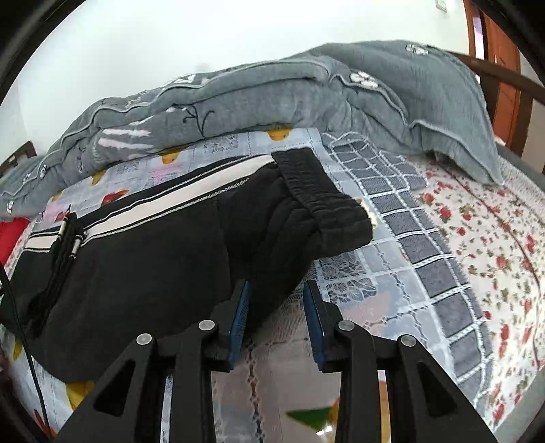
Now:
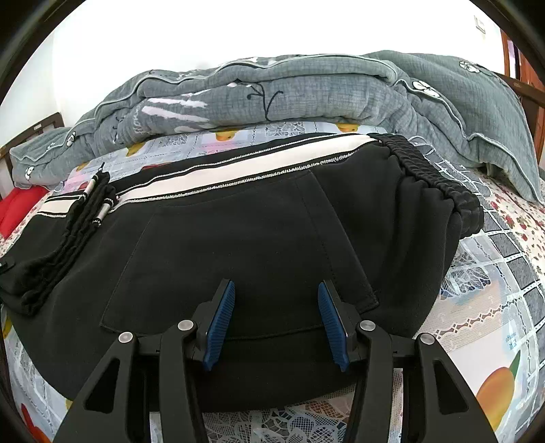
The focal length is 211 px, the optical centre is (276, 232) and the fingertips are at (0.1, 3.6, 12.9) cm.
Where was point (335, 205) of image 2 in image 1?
[230, 229]
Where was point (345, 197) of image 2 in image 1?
[237, 221]
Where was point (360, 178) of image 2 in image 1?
[250, 202]
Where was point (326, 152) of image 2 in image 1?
[231, 178]
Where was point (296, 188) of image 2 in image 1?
[204, 216]
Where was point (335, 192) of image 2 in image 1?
[231, 217]
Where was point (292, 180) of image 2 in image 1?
[202, 208]
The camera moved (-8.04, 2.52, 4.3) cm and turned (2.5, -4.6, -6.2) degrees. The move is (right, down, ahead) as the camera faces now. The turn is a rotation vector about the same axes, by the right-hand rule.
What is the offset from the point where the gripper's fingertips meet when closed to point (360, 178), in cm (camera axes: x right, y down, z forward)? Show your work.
In image 1: (250, 202)
Lens distortion: too large to triangulate
Depth: about 15.2 cm
Right of the camera: about 6.6 cm
Down from the camera: about -4.3 cm
From the fingertips = (right, down, depth) - fingertips = (6.6, -4.3, 15.2) - (0.1, 3.6, 12.9) = (6.5, -7.9, 2.3) cm
Between the fingers? no
